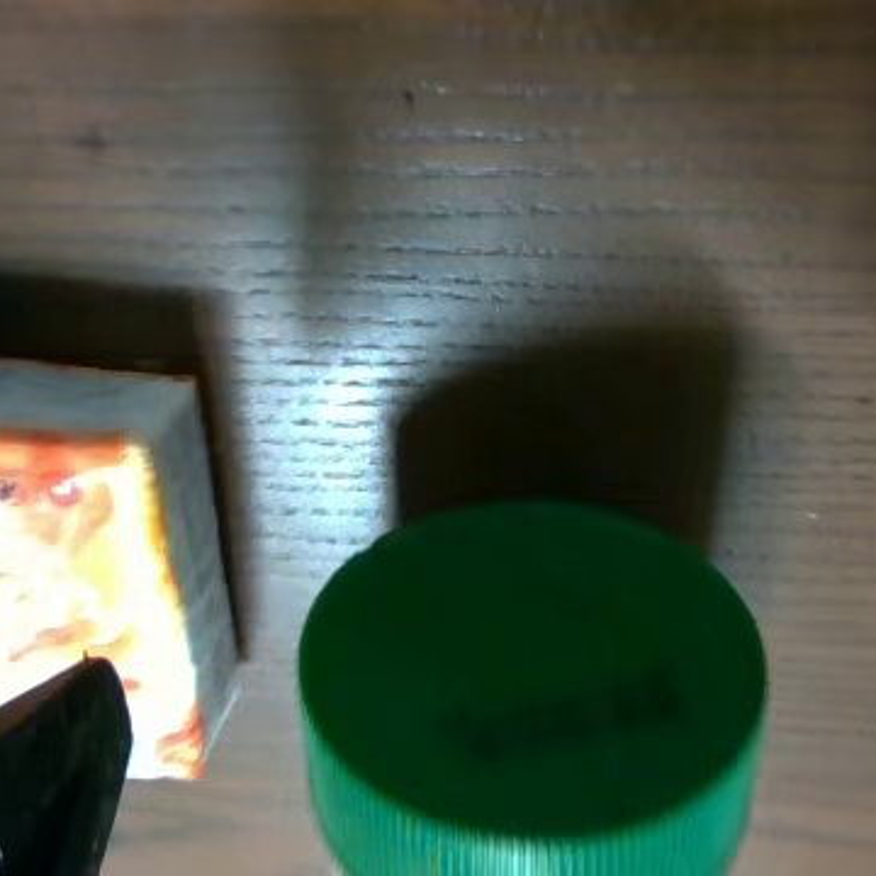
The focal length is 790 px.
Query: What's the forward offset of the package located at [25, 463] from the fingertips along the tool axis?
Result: Approx. 1 in
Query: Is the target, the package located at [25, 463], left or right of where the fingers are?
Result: Left
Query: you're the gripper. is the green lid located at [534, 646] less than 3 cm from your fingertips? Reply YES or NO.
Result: YES
